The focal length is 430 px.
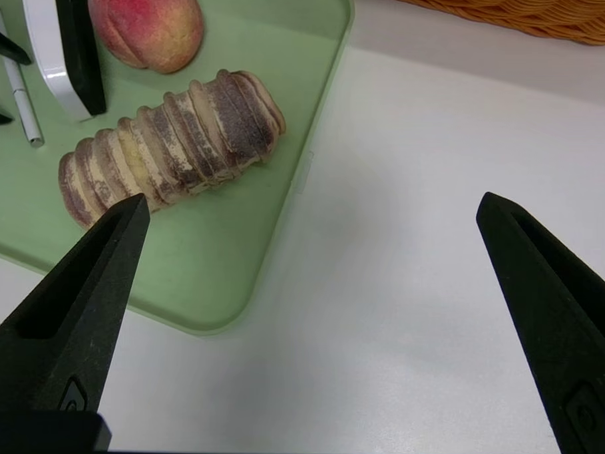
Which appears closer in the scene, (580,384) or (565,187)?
(580,384)

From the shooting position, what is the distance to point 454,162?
0.291 m

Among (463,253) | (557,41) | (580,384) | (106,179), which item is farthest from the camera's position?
(557,41)

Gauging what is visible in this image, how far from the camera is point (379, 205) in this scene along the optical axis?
0.948 feet

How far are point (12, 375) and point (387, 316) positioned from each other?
9.25 inches

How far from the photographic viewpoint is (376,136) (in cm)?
29.8

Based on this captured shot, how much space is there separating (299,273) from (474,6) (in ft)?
0.708

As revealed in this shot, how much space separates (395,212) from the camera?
0.943 feet

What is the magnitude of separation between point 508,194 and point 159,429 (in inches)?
10.62

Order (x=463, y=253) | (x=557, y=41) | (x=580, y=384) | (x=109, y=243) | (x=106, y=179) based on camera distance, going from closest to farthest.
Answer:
(x=580, y=384) < (x=109, y=243) < (x=106, y=179) < (x=463, y=253) < (x=557, y=41)

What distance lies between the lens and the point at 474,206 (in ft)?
0.934

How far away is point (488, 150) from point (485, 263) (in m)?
0.075

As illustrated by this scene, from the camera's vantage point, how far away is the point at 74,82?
26.6cm

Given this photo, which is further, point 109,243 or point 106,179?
point 106,179

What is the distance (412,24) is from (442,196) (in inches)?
5.06

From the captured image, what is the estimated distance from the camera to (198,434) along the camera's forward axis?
268mm

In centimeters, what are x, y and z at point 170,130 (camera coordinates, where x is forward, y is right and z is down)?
(26.1, -8.2, -5.9)

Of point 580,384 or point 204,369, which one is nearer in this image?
point 580,384

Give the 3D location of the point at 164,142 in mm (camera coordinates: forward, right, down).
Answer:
(261, -85, -52)

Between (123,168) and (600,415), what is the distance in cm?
25.5

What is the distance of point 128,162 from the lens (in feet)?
0.854

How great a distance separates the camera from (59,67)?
259 millimetres

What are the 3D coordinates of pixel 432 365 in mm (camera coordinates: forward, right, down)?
(268, 78, 84)
